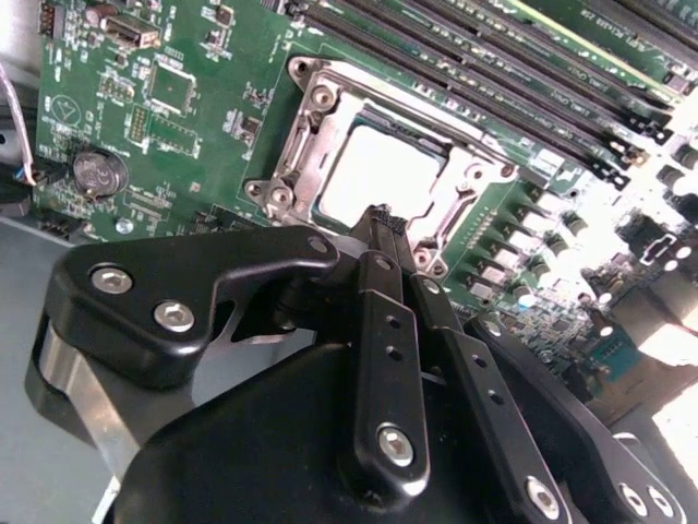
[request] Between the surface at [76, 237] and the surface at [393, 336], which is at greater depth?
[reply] surface at [76, 237]
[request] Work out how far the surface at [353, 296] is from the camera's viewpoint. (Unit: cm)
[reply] 10.3
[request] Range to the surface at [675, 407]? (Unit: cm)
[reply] 19.5
